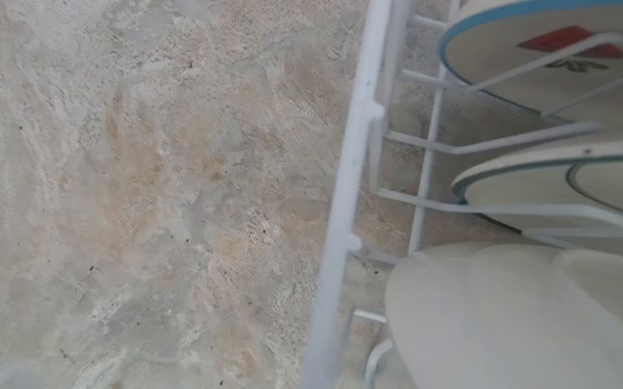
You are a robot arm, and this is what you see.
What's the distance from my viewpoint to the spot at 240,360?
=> 18.8 cm
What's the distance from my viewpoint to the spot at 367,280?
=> 20.3 cm
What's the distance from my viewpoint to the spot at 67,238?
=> 17.8 cm
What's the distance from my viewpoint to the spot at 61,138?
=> 18.1 cm
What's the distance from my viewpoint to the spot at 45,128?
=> 18.0 cm
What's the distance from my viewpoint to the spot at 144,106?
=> 18.9 cm
